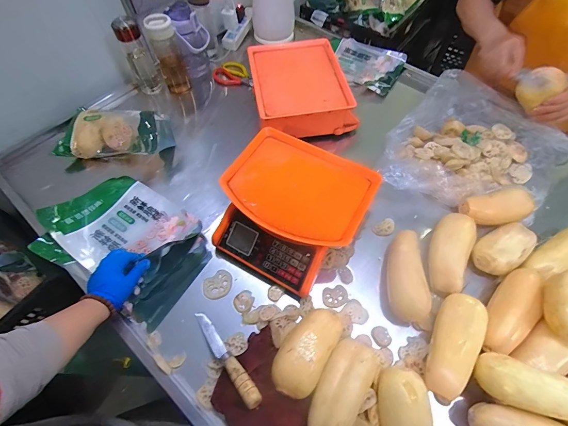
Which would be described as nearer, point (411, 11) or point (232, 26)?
point (232, 26)

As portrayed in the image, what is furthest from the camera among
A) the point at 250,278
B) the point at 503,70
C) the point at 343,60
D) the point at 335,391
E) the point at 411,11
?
the point at 411,11

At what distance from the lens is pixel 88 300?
0.54m

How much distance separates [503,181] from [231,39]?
1.05 meters

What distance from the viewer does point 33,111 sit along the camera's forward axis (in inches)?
33.74

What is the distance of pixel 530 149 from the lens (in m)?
0.82

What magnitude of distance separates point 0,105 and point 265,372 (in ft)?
3.10

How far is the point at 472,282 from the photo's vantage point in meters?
0.68

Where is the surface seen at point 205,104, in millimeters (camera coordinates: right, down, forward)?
(-314, -430, 1159)

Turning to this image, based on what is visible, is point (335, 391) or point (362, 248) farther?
point (362, 248)

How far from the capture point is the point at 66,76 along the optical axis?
3.021ft

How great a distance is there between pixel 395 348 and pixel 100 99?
47.03 inches

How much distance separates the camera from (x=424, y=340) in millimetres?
553

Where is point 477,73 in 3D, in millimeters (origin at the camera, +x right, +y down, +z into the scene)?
(536, -385, 804)

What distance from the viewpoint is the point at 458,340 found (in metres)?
0.51

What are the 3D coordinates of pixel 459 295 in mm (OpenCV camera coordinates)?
(337, 159, 559)

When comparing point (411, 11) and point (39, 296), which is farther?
point (411, 11)

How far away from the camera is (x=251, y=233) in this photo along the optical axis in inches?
24.48

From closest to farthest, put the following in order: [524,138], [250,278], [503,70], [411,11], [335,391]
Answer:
[335,391] < [250,278] < [503,70] < [524,138] < [411,11]

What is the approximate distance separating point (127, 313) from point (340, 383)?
44.2 cm

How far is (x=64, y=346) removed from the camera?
1.517ft

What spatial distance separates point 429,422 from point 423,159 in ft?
1.90

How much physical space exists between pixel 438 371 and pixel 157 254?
0.59m
